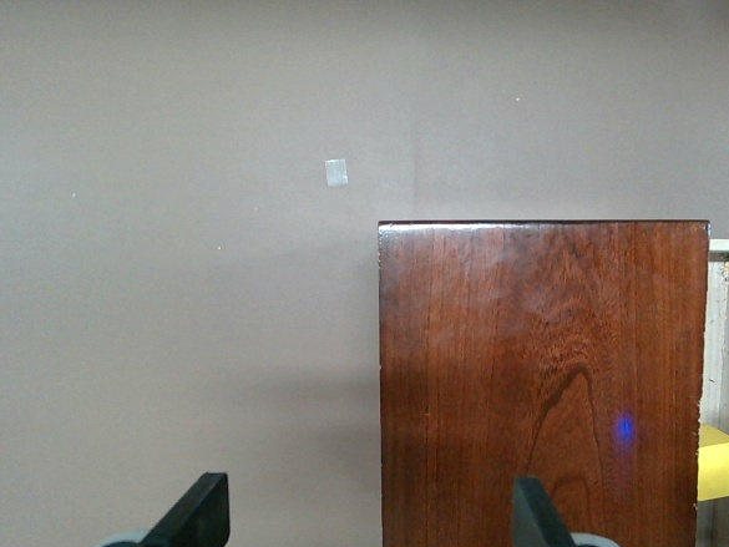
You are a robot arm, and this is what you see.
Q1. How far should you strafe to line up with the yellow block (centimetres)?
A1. right by 29.3

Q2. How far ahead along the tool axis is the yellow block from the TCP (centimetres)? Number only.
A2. 25.4

